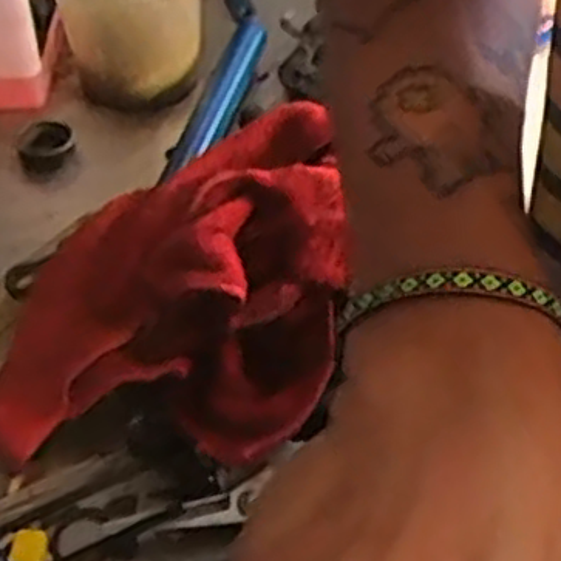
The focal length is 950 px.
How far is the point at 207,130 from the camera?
71.6 centimetres

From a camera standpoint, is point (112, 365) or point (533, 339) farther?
point (112, 365)

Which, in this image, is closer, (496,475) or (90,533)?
(496,475)

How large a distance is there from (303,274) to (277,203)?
40 mm

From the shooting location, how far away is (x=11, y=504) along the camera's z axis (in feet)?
1.676

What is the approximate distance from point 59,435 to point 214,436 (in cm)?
8.8

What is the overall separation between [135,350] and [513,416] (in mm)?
327

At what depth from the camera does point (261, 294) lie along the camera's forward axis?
19.79 inches

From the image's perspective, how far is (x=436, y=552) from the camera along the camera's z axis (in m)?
0.220

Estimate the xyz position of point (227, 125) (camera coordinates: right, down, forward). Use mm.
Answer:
(-39, -116, 726)

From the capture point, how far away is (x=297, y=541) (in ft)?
0.789

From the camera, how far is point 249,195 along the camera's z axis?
19.87 inches

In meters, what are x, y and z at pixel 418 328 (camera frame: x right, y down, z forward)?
(0.034, 0.012, 0.236)

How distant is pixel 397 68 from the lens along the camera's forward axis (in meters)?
0.288

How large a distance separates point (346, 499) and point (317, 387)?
28.4 centimetres

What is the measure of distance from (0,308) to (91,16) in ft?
0.742

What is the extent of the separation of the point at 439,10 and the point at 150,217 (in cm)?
27.6

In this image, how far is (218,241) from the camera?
483 millimetres

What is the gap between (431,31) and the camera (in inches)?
11.68

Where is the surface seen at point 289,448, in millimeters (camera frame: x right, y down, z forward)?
(5, 88, 498)
